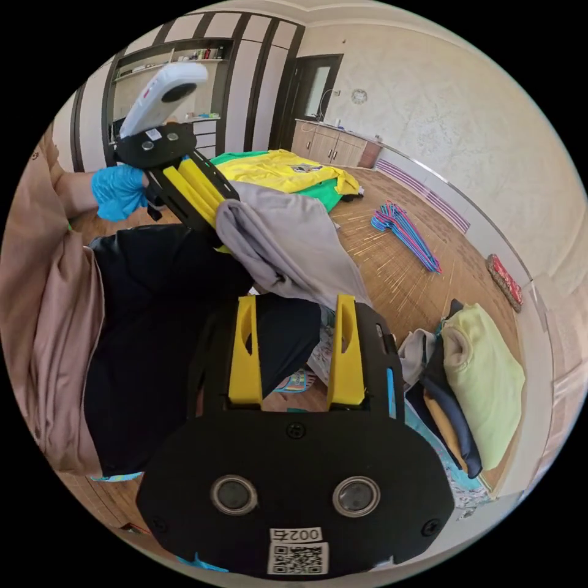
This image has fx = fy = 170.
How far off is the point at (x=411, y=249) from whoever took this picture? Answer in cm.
The camera is 70.8 cm from the point at (x=411, y=249).
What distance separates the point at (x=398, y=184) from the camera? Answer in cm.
Estimated at 180.2 cm.
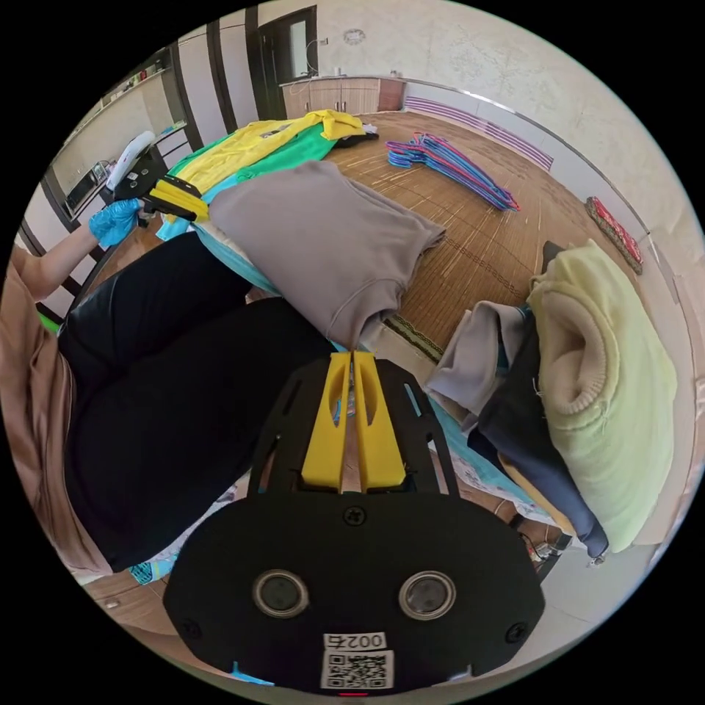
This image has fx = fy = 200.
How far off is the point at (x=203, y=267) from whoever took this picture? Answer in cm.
The camera is 34.8 cm from the point at (x=203, y=267).
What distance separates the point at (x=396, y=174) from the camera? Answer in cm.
Estimated at 42.5 cm.
